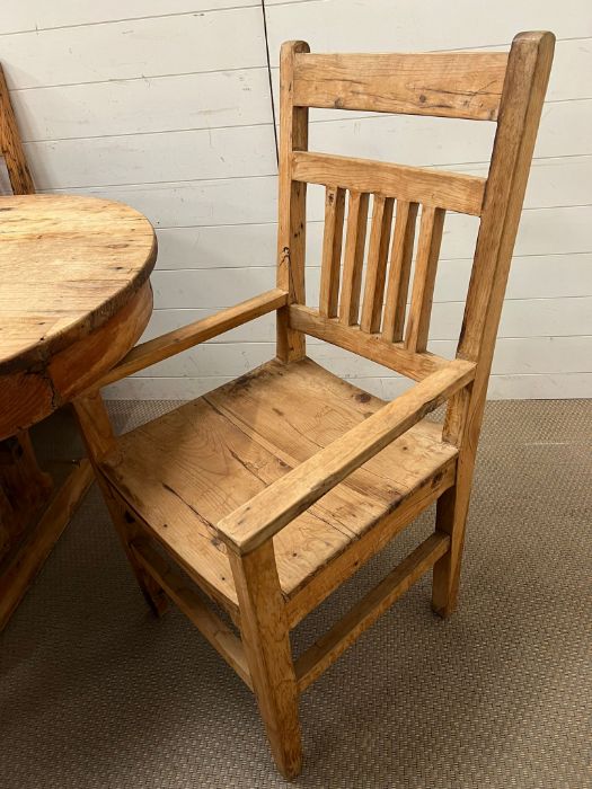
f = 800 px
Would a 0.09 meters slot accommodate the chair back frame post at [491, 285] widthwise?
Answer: Yes
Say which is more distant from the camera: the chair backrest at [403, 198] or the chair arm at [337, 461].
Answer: The chair backrest
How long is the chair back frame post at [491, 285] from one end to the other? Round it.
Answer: 0.9 meters
